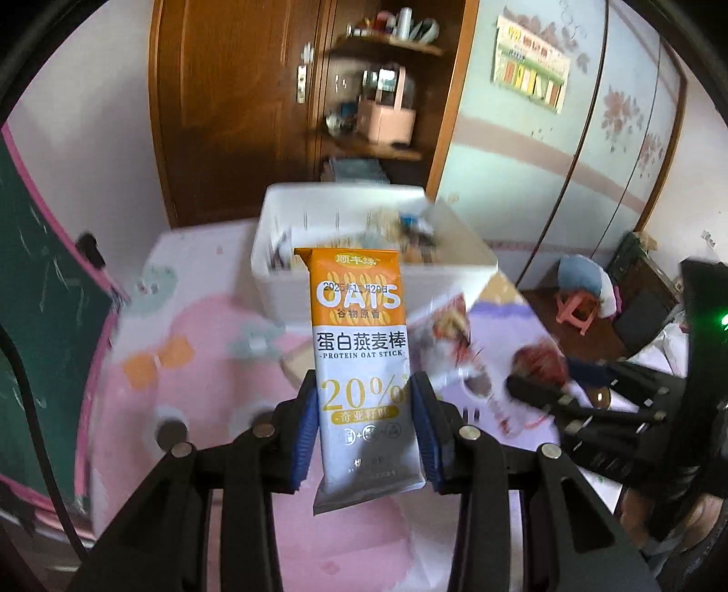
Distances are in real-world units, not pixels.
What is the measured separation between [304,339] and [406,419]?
24.6 cm

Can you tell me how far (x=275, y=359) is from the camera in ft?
1.015

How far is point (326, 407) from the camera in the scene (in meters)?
0.101

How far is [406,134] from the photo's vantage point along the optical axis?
90.9 centimetres

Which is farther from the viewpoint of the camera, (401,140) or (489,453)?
(401,140)

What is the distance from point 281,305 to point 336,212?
9.81 inches

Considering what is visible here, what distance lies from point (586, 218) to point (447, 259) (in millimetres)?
1491

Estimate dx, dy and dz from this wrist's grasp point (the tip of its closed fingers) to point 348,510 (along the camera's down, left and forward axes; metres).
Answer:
(0.148, 0.012, 0.075)

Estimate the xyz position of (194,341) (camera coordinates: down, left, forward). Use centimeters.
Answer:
(4.1, 21.2, 30.8)

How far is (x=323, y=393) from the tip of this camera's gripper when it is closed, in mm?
32

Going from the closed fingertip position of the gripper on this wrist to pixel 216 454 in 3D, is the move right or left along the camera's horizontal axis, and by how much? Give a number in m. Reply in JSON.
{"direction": "left", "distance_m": 0.042}

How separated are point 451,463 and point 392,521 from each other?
204 mm

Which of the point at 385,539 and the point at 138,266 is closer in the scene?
the point at 385,539

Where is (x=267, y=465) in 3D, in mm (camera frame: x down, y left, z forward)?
(42, 25, 64)

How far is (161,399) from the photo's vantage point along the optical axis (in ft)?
0.810

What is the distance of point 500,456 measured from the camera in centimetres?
6.1

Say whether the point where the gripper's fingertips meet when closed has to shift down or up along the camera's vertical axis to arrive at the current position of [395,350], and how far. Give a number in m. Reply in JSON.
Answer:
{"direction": "up", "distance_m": 0.018}

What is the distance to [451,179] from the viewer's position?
92.6cm

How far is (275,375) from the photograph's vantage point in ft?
0.970

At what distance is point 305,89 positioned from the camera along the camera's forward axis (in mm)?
1033

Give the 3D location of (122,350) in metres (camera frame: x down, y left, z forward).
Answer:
(0.057, 0.327, 0.274)

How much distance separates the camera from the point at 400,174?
109.7cm

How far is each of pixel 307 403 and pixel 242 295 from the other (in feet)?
1.057

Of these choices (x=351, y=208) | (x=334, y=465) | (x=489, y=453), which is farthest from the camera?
(x=351, y=208)

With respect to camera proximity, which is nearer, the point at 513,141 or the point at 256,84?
the point at 513,141

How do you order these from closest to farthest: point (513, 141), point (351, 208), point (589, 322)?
point (351, 208) < point (513, 141) < point (589, 322)

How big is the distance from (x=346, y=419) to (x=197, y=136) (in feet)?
5.170
